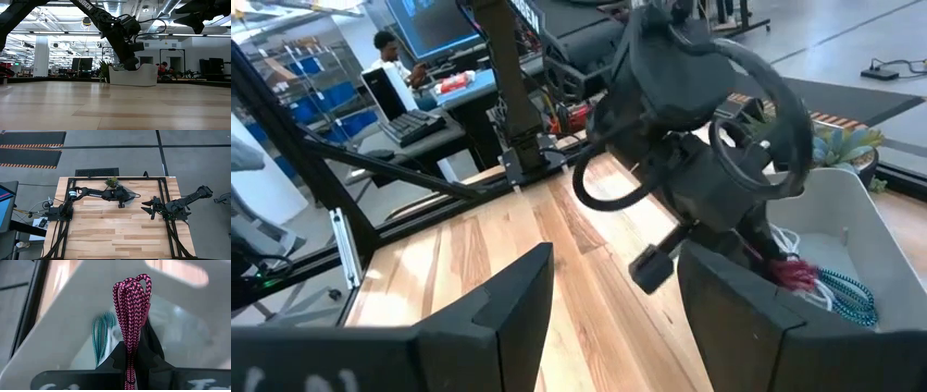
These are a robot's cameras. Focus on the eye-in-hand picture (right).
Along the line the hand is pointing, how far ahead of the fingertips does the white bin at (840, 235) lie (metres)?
0.242 metres

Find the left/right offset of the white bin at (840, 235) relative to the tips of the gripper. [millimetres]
266 millimetres to the right

